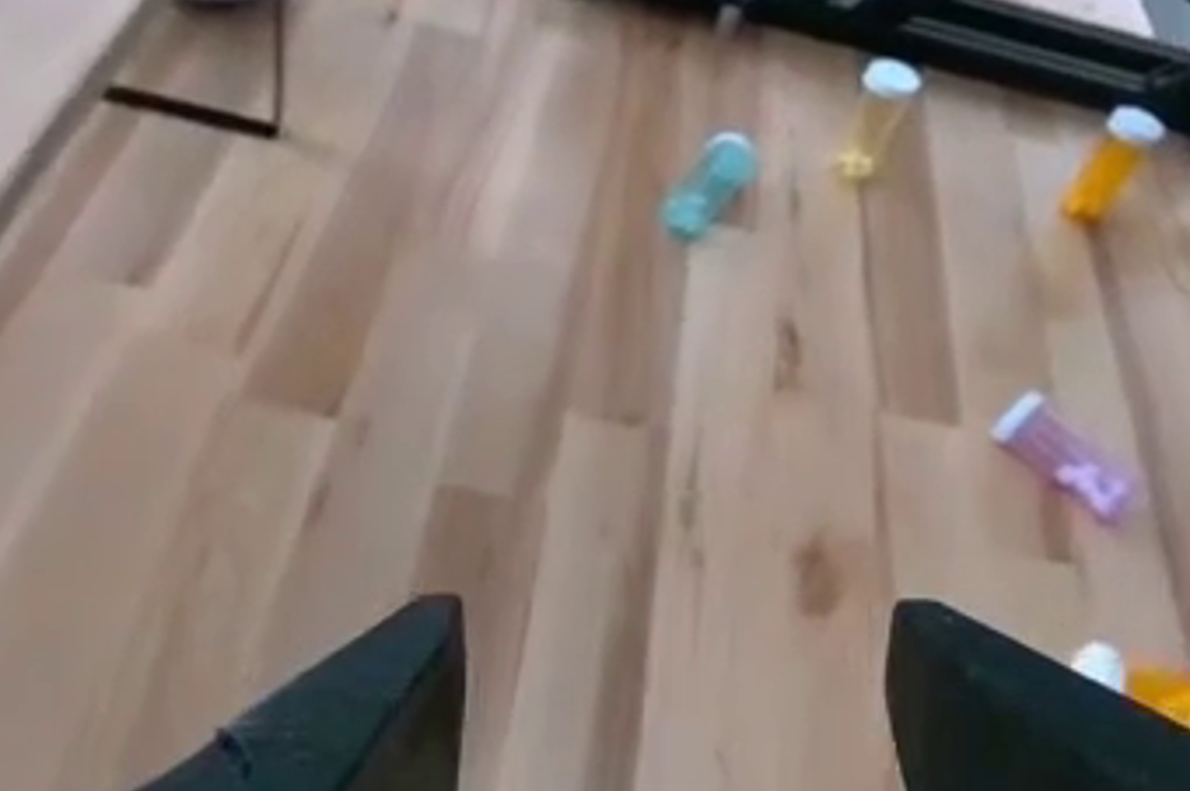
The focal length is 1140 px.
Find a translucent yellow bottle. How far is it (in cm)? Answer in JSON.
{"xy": [887, 82], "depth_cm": 56.4}
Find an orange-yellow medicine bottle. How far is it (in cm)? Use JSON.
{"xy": [1135, 131], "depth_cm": 58.8}
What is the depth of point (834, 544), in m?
0.45
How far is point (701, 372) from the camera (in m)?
0.50
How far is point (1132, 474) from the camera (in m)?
0.51
